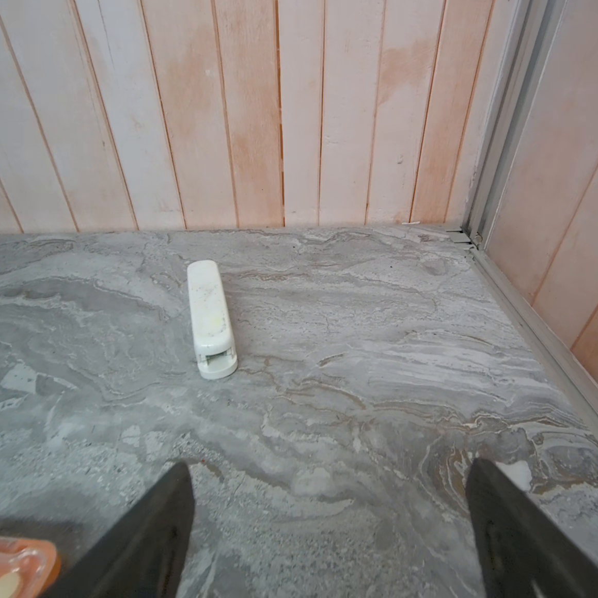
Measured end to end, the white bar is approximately 4.3 inches.
